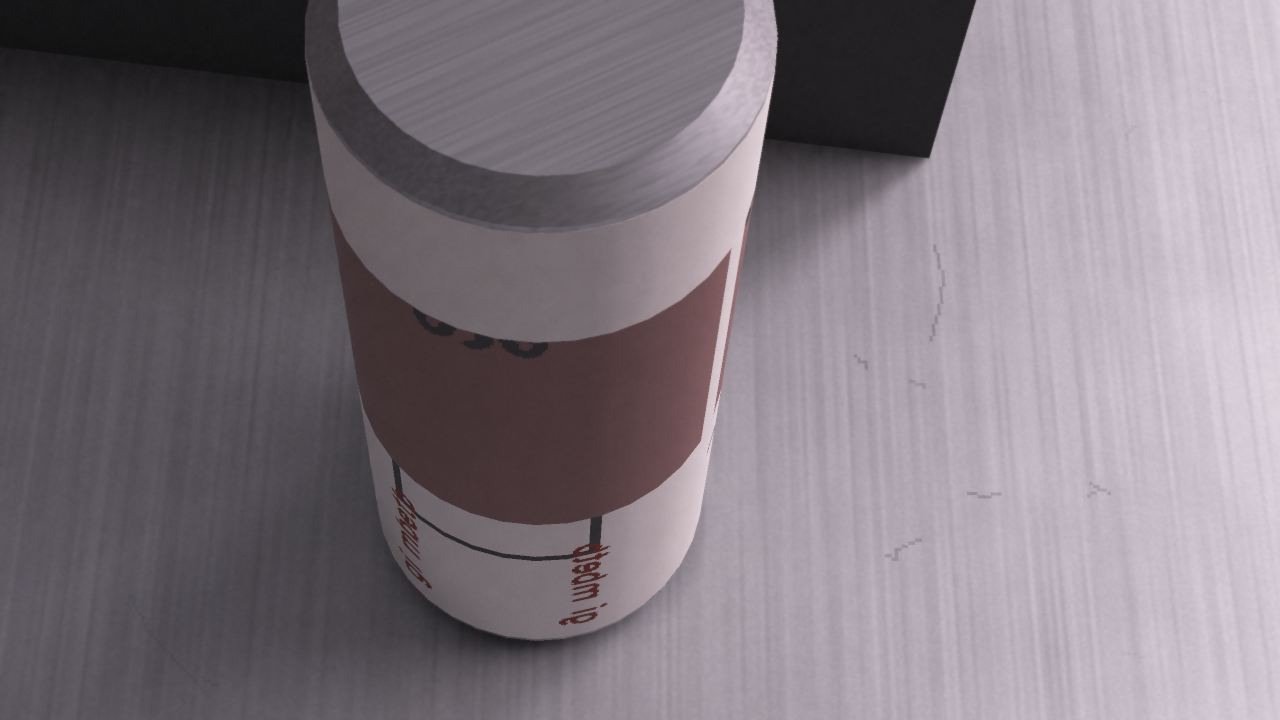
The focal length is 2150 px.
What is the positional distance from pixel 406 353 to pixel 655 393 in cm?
3.2

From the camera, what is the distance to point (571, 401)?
26.6 cm

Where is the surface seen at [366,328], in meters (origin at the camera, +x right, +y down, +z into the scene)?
(-0.035, -0.004, 0.272)

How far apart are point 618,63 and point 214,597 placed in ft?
0.484

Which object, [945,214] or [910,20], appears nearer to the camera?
[910,20]

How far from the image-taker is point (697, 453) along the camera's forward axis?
309mm

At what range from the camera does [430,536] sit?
1.036 ft

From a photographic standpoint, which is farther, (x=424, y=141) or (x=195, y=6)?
(x=195, y=6)

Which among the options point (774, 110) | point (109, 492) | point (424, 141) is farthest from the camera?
point (774, 110)

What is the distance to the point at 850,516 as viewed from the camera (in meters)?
0.357

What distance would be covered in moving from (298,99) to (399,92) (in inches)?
6.48

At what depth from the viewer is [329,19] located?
236 millimetres

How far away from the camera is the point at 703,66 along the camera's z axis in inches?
9.23

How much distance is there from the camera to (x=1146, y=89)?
1.312ft

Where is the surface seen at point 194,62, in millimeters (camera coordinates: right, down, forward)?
(-81, -54, 390)

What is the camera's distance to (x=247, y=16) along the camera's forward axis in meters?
0.376

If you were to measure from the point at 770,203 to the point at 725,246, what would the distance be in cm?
13.1

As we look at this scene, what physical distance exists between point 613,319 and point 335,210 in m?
0.036

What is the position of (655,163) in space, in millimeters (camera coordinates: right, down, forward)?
(2, -21, 230)

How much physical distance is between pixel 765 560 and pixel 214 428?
9.5cm

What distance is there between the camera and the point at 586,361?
0.844 ft

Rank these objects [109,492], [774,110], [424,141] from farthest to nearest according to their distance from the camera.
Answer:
[774,110] → [109,492] → [424,141]

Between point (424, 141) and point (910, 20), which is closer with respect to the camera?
point (424, 141)
